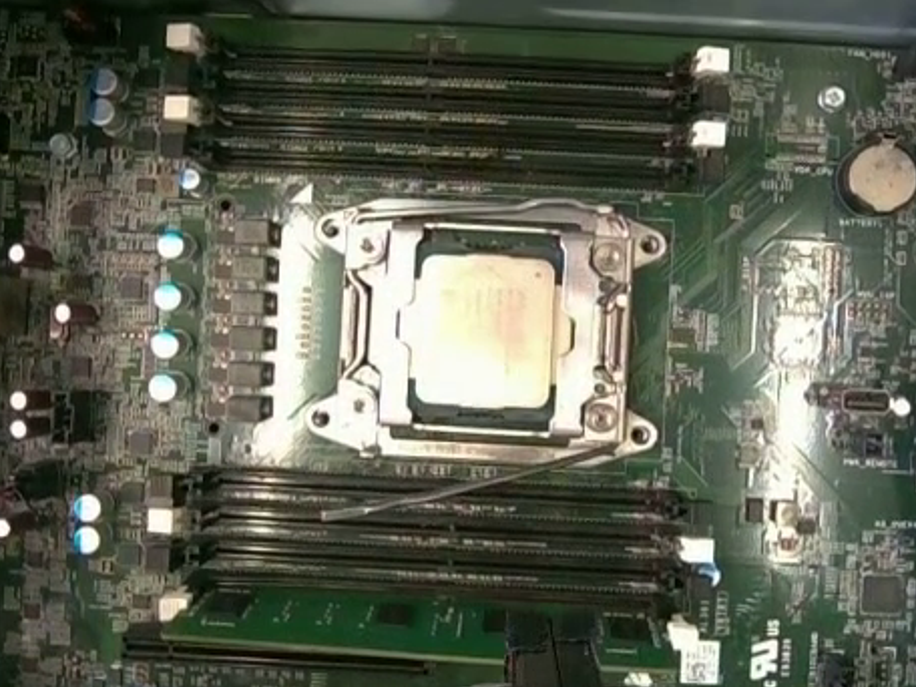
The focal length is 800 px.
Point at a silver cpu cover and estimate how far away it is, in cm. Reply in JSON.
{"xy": [485, 342], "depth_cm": 22.7}
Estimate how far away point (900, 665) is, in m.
0.235
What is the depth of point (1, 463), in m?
0.234
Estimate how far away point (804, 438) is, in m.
0.235
